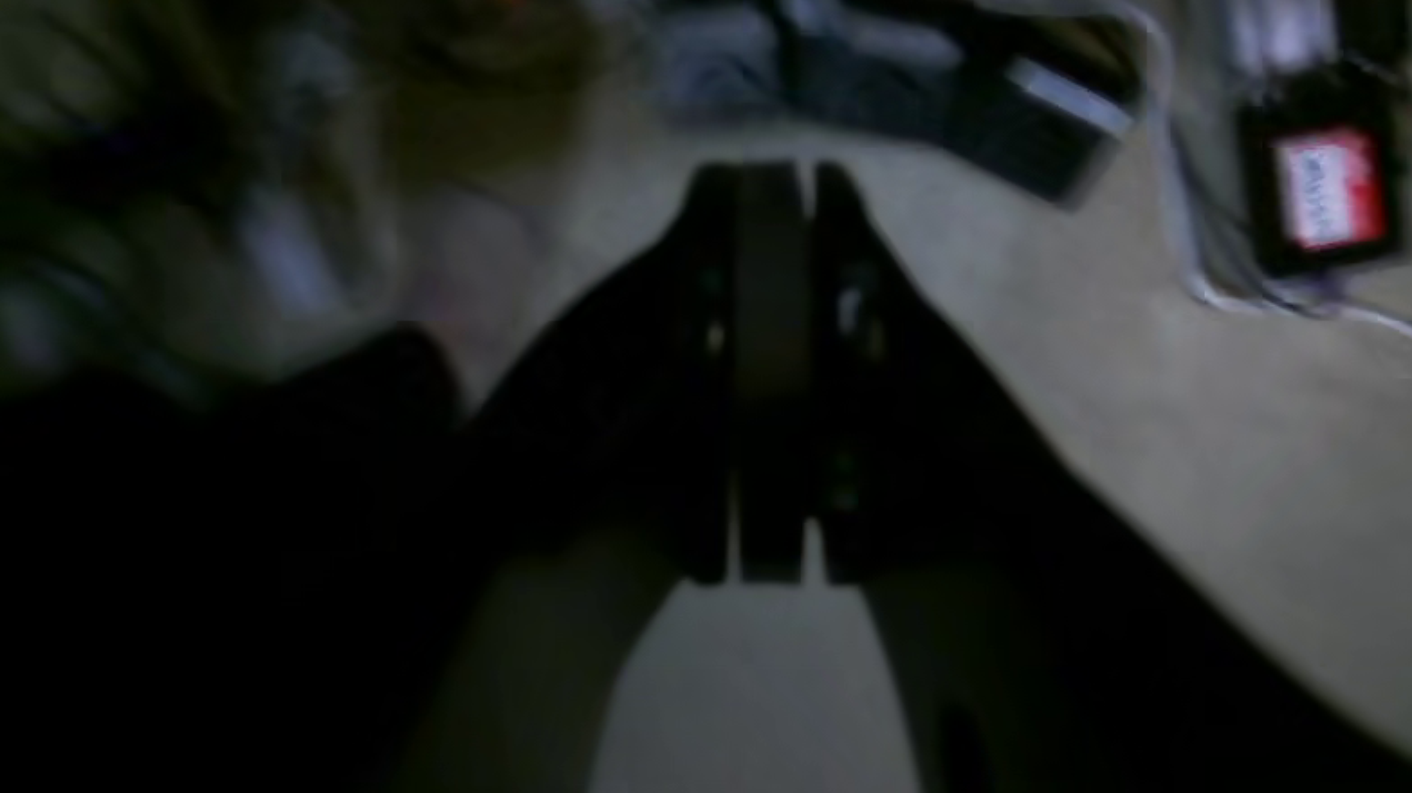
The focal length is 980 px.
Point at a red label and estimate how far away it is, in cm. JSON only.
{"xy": [1324, 190], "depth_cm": 67.9}
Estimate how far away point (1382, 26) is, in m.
0.676
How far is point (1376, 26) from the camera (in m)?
0.676
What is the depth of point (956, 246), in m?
0.819
